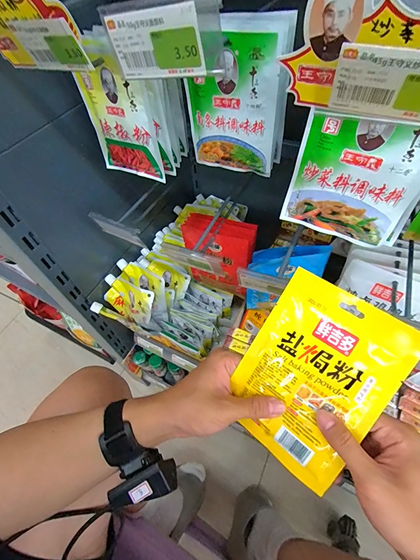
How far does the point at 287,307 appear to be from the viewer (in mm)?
291

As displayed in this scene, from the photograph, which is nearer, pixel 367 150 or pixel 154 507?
pixel 367 150

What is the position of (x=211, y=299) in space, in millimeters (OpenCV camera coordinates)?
(4, 47, 665)

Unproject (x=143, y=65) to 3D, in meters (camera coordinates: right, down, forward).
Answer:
(-0.052, -0.170, 0.221)

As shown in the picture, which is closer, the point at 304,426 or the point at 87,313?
the point at 304,426

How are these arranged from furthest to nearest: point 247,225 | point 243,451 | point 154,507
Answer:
1. point 243,451
2. point 154,507
3. point 247,225

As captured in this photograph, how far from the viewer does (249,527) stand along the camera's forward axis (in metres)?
0.70

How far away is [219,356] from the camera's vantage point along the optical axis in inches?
12.20

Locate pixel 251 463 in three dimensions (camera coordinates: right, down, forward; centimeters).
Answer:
(13.2, 58.9, 90.4)

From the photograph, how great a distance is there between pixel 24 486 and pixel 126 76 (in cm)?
40.2

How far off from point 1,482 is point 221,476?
2.596ft

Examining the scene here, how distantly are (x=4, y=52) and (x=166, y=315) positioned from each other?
1.652 feet

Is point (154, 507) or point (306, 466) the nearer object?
point (306, 466)

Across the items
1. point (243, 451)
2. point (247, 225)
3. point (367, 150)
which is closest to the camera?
point (367, 150)

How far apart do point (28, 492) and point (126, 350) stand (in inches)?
21.62

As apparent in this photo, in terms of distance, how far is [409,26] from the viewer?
13.9 centimetres

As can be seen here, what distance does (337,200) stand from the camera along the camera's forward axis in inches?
11.13

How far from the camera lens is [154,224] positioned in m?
0.74

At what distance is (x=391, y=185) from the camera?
251mm

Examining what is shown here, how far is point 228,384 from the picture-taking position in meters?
0.30

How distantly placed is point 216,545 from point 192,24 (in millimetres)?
957

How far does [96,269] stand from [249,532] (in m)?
0.74

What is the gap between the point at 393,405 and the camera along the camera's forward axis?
0.50 m
